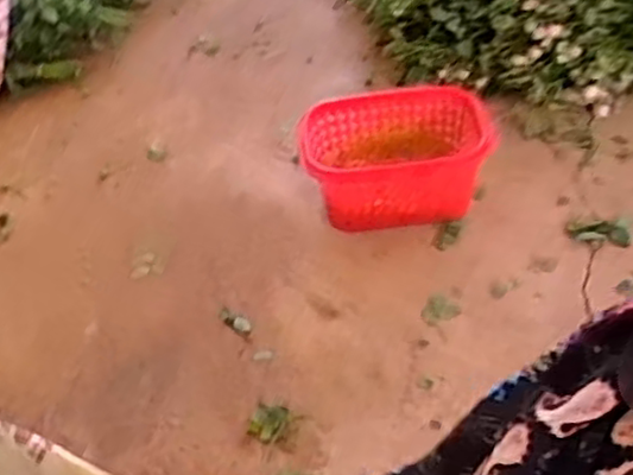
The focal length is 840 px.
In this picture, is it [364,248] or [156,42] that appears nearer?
[364,248]

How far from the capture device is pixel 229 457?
0.955 metres

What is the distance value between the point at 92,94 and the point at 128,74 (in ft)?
0.259

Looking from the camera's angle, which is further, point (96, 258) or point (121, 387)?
point (96, 258)

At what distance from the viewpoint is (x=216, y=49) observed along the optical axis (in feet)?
5.282

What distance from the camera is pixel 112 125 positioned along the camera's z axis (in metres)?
1.448

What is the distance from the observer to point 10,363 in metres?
1.077

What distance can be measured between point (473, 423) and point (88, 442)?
771 millimetres

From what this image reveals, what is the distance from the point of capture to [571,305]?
1091 mm

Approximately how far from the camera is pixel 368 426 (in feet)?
3.181

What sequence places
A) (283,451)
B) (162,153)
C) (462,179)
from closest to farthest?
1. (283,451)
2. (462,179)
3. (162,153)

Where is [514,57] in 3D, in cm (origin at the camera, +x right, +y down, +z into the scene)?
(31.0, -28.1, 131.3)

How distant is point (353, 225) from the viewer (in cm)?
118.6

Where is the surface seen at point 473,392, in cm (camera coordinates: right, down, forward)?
(18.8, 18.6, 100.6)

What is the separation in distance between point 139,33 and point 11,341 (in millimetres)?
751

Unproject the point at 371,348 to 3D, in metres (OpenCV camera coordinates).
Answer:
(0.068, 0.139, 1.047)

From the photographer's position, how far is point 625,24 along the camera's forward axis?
1.326 m

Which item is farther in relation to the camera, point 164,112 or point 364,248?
point 164,112

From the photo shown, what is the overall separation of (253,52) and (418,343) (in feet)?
2.385

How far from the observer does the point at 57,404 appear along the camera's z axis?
102.6cm

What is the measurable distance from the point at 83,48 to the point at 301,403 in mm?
909

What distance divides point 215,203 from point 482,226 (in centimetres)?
39.1

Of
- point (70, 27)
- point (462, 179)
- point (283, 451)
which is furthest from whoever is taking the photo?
point (70, 27)
